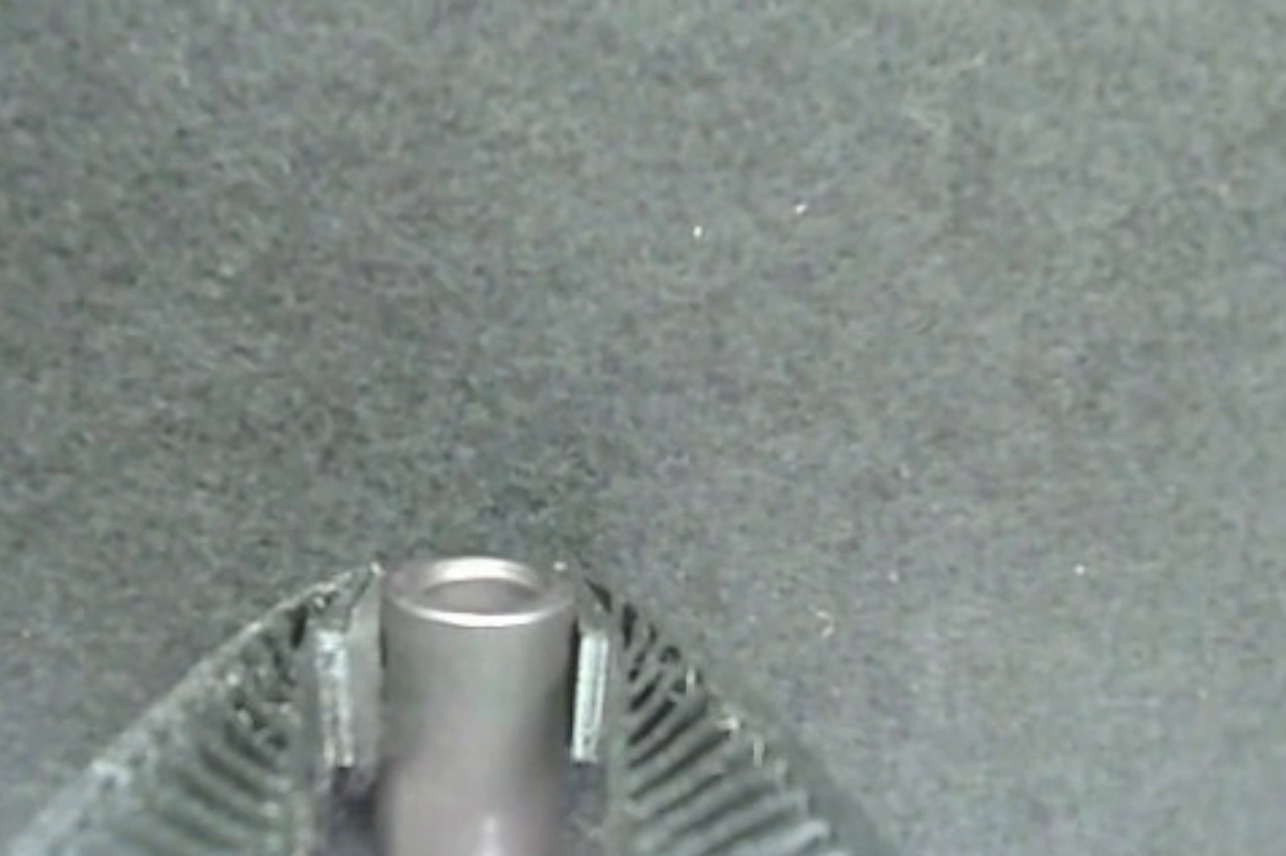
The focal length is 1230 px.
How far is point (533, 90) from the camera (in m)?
0.132
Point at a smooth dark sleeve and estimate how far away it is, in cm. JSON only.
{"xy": [471, 854], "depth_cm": 12.1}
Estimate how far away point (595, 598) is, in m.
0.128
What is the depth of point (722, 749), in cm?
10.3
